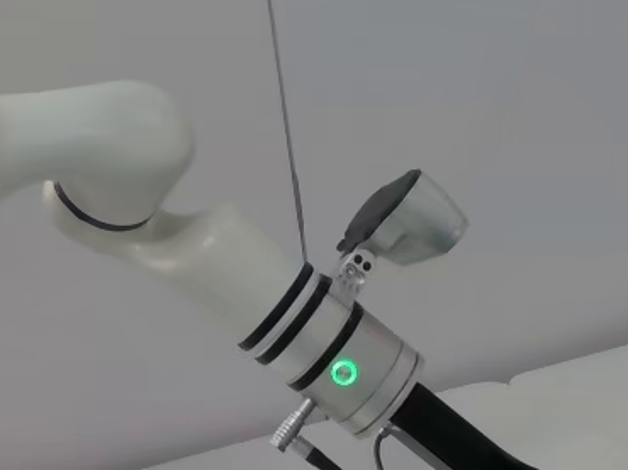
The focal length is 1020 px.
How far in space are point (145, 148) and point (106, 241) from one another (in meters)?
0.066

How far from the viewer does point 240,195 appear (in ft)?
2.781

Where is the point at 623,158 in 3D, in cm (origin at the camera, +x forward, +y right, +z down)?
(95.0, 28.6, -7.1)

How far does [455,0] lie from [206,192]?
0.265m

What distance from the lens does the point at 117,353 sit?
2.799 feet

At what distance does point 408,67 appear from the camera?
866mm

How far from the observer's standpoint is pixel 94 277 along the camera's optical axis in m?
0.833

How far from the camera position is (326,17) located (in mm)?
836

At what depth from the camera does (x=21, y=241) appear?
80.9 cm

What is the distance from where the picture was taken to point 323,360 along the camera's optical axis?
21.55 inches

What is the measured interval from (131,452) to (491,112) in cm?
42.6

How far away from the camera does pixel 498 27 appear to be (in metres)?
0.883

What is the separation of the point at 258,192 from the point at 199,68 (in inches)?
4.44

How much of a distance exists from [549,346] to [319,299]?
19.17 inches

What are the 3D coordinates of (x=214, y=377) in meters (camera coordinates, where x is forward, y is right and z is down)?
(0.884, -0.085, 0.123)

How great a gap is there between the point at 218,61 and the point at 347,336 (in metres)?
0.343

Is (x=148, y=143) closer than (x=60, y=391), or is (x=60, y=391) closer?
(x=148, y=143)

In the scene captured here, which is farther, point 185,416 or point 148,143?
point 185,416

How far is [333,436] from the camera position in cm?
88.4

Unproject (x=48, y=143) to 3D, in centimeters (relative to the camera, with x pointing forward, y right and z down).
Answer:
(47.9, -12.3, -4.3)
